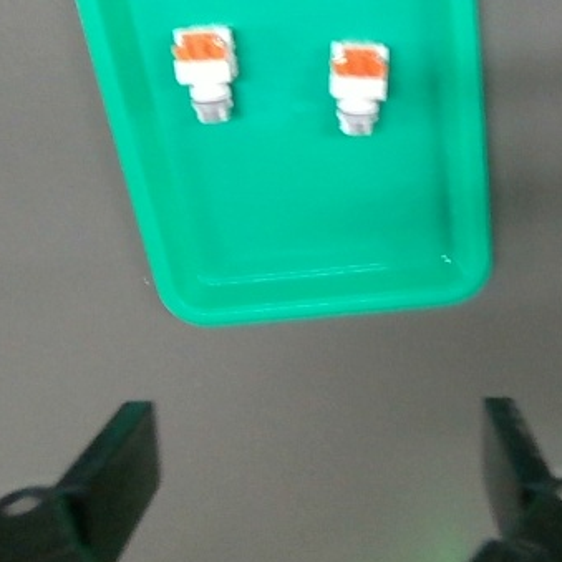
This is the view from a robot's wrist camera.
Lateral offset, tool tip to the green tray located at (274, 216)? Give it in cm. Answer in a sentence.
The left-right offset of the green tray with respect to the end effector is 6.0 centimetres to the left.

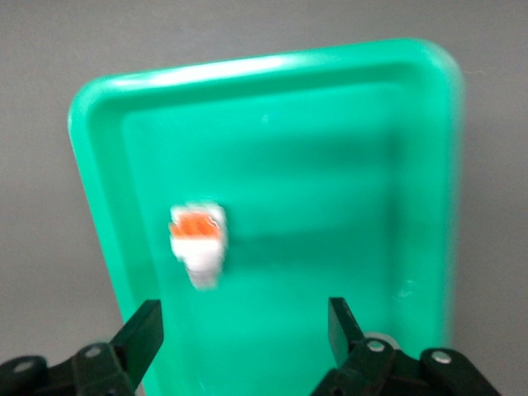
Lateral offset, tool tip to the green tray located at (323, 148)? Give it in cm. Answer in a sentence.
The left-right offset of the green tray with respect to the end effector is 5.4 centimetres to the right.

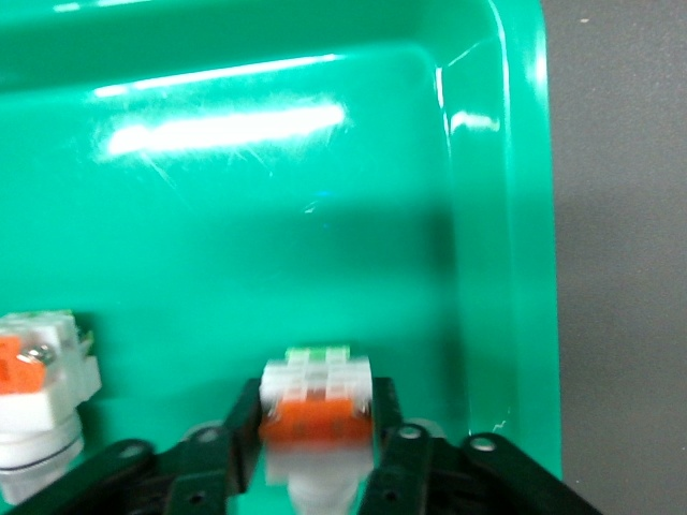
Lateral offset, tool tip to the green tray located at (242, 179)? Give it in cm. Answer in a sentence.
The left-right offset of the green tray with respect to the end effector is 2.9 centimetres to the left.

